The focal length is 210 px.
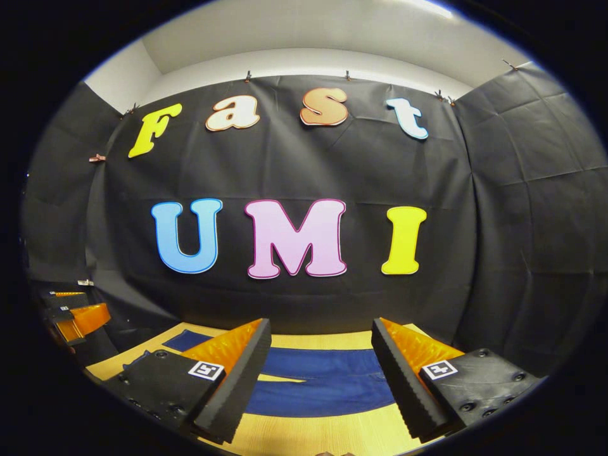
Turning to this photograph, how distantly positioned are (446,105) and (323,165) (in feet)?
2.248

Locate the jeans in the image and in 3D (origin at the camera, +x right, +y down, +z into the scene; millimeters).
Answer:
(323, 386), at (44, 449, 356)

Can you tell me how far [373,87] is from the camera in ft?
1.927

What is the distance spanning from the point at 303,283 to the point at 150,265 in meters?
0.606

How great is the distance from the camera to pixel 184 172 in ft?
1.987

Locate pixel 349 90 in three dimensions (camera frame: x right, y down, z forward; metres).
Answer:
(0.164, -0.590, 0.587)

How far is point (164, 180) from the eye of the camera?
1.997 feet

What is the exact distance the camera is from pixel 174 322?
0.686m

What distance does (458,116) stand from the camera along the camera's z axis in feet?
1.803

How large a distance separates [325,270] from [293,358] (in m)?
0.346

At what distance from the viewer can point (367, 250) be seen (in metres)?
0.632

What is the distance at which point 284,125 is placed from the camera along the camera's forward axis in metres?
0.595

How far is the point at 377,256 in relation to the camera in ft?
2.089

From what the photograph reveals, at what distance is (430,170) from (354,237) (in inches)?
15.70

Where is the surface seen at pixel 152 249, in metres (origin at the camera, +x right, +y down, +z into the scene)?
(-0.584, 0.089, 0.616)
